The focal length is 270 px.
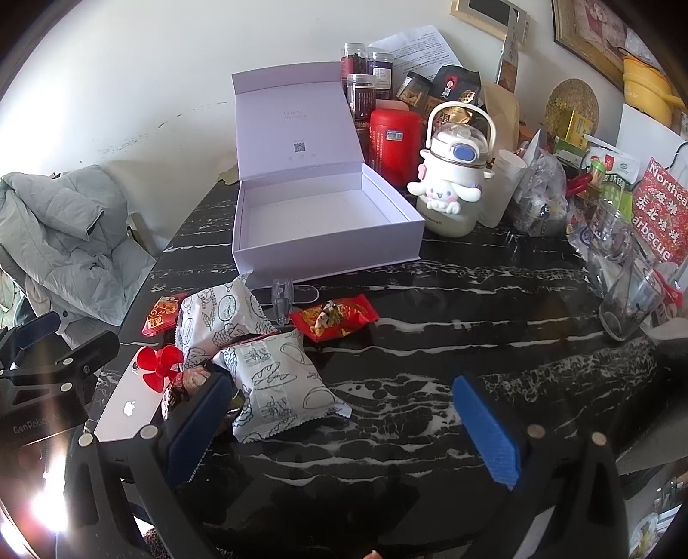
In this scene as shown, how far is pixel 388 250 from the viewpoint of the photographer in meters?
0.311

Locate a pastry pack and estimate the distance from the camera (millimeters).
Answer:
[280,387], 164 millimeters

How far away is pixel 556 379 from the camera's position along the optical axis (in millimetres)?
205

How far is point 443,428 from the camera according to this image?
0.189 m

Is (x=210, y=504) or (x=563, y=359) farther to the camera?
(x=563, y=359)

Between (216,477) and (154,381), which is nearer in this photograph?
(216,477)

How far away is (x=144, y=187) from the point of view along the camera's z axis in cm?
65.0

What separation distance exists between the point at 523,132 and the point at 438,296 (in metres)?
0.563

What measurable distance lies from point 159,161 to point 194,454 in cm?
87.9

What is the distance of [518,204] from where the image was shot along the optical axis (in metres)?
0.357

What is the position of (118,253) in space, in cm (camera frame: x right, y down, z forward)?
(-75.9, -15.2, 65.5)

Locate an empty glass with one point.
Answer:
(632, 301)

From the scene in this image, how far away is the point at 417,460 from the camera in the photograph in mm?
172

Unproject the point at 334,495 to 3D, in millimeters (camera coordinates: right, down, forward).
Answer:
(-5, 147, 156)

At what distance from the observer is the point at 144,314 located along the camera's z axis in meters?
0.275

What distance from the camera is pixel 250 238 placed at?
0.369 m

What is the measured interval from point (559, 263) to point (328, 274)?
1.279ft

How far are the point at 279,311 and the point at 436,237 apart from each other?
256 millimetres

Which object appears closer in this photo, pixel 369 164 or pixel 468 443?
pixel 468 443
